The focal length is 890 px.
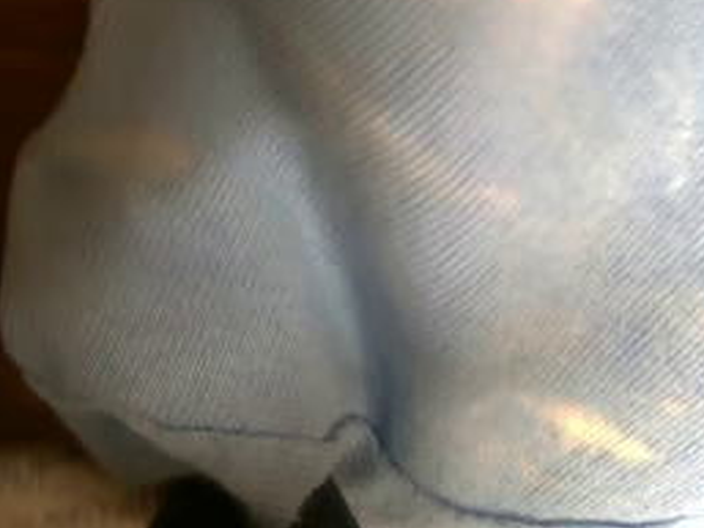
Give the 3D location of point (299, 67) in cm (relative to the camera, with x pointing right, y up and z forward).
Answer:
(-0.5, 1.8, 7.8)

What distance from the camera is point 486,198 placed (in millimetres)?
86

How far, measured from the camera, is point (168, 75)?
0.257 ft

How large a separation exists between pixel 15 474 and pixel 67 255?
28mm

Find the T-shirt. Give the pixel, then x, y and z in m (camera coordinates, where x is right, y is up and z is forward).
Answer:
[557,165], at (0.019, 0.010, 0.087)

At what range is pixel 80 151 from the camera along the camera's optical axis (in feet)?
0.26

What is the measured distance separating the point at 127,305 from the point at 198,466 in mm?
18

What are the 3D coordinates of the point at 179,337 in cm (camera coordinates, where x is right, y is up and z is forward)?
(-1.7, -0.7, 8.5)

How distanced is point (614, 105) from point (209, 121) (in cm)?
3.9

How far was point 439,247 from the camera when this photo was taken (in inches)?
3.41

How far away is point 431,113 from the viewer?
81 mm

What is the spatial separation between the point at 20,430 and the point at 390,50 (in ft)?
0.18

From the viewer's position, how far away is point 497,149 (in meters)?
0.08

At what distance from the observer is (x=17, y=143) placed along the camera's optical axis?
0.08 metres

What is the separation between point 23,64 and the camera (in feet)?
0.26
